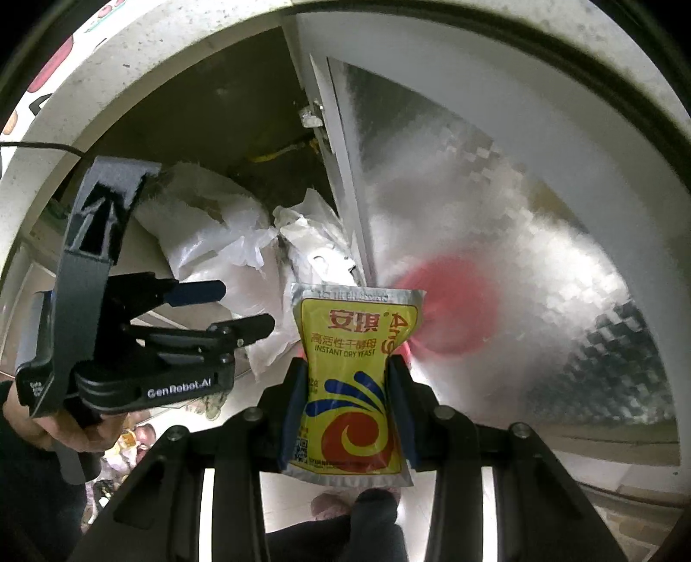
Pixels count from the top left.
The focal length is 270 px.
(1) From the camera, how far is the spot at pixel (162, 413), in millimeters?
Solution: Roughly 724 mm from the viewpoint.
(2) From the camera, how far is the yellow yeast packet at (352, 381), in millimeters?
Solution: Roughly 107 mm from the viewpoint.
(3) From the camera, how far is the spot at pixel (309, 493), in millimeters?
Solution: Roughly 591 mm from the viewpoint.
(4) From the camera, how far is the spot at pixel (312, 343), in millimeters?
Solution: Roughly 115 mm from the viewpoint.
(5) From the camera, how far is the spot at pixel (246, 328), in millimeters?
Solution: Roughly 151 mm from the viewpoint.
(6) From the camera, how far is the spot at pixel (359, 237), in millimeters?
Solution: Roughly 370 mm from the viewpoint.
